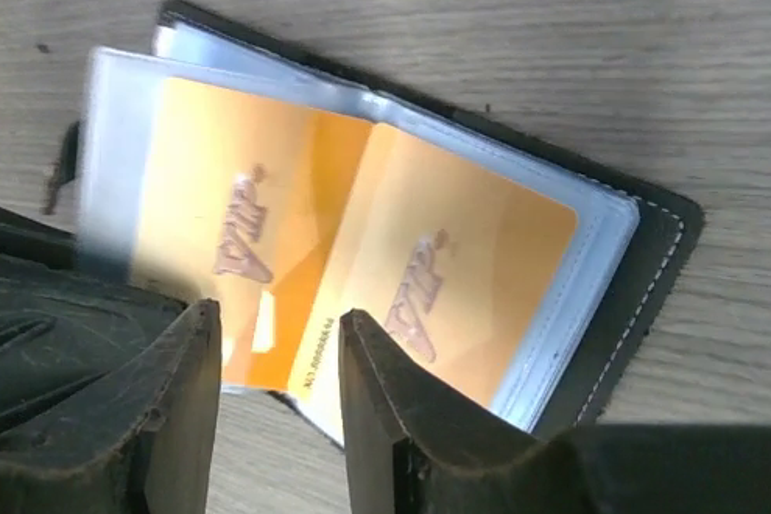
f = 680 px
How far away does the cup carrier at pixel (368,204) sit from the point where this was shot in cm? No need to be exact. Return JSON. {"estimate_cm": null}
